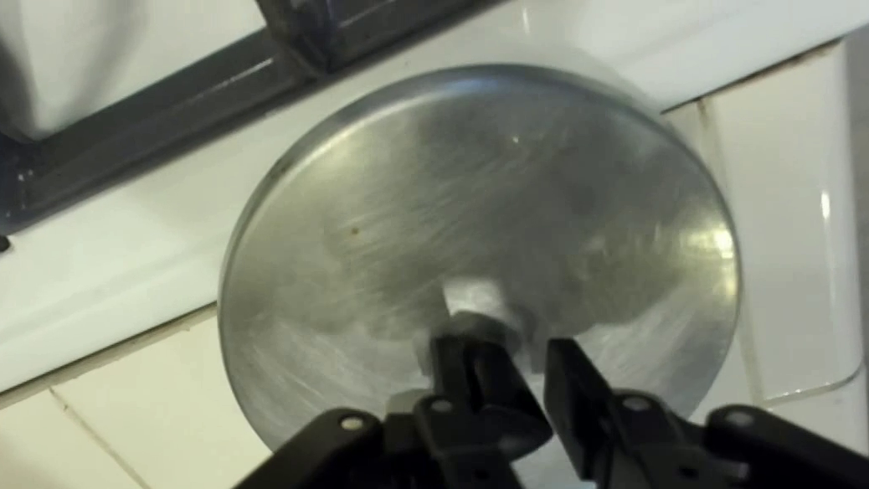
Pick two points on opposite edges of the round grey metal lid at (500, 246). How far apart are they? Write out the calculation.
Actual size: about 13.2 cm
Edges: (224, 269), (731, 228)
Apparent size = sqrt((731 - 224)^2 + (269 - 228)^2) = 509 px
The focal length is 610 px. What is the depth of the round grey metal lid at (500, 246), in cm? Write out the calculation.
Distance from the camera = focal length * actual size / apparent size = 610 * 13.2 / 509 = 15.8 cm
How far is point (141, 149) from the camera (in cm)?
17.7
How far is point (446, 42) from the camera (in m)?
0.165
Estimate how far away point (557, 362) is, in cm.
16.1
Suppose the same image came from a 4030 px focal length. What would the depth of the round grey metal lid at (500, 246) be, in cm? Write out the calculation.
Distance from the camera = focal length * actual size / apparent size = 4030 * 13.2 / 509 = 104.5 cm
